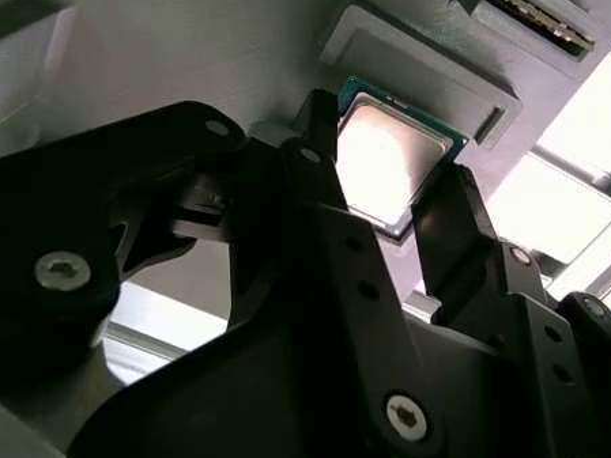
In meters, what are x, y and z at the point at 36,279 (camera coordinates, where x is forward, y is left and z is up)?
(0.067, 0.032, -0.006)

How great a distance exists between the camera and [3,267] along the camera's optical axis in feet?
0.219

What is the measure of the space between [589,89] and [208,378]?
151mm

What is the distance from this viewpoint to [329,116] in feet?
0.441

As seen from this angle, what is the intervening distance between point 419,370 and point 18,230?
0.055 metres

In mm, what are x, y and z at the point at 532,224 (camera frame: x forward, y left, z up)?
(192, -84, 1)

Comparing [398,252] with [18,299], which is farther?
[398,252]

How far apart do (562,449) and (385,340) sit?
0.086ft

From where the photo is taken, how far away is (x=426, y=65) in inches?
5.74

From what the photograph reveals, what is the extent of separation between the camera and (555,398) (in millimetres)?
77

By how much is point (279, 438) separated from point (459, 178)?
10.0 cm

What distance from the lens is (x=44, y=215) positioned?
7.6 cm

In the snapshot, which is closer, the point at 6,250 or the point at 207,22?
the point at 6,250

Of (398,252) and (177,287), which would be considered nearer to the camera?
(398,252)

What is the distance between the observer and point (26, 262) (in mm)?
68

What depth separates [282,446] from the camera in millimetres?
64

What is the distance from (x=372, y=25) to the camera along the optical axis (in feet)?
0.457

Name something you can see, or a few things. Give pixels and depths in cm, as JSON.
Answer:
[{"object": "cpu", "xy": [387, 158], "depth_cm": 15.2}]
